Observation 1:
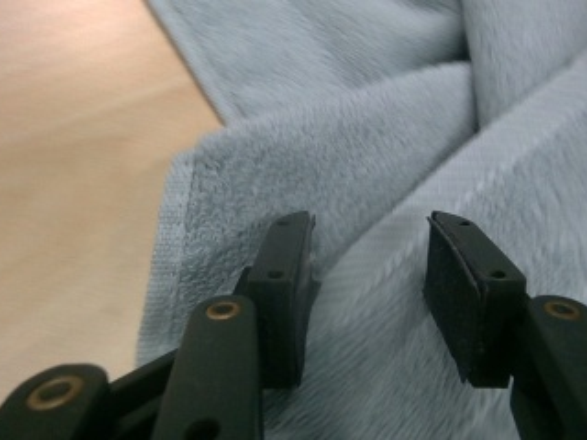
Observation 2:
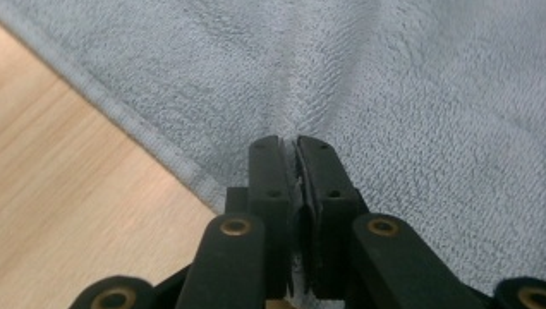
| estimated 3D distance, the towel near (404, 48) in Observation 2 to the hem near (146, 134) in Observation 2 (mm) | 112 |
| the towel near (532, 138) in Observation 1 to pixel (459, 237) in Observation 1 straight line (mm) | 100 |
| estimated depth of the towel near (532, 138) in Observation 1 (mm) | 154 |
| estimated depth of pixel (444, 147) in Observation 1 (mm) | 154 |
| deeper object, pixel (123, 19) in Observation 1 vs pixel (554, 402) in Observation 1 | pixel (123, 19) in Observation 1 |
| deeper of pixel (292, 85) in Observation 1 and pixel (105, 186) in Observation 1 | pixel (292, 85) in Observation 1 |
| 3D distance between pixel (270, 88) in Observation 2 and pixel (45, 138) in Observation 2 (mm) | 74 |
